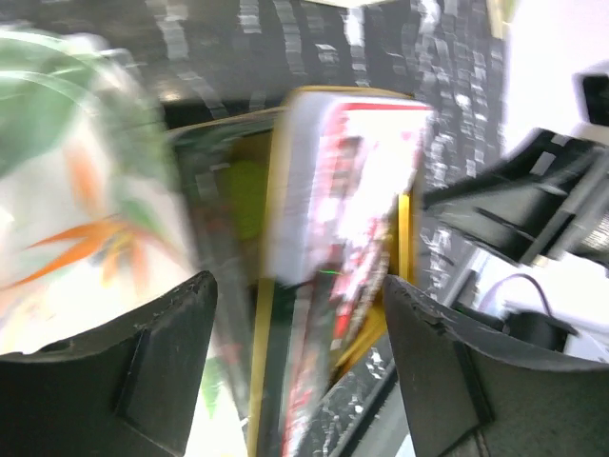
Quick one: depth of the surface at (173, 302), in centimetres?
Maybe 10 centimetres.

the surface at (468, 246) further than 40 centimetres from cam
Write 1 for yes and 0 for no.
1

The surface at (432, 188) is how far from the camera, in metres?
The depth is 0.43 metres.

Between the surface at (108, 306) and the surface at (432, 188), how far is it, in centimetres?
Roughly 36 centimetres.

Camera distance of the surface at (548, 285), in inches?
Somewhere near 30 inches.

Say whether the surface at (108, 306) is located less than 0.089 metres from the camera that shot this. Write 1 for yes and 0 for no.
0

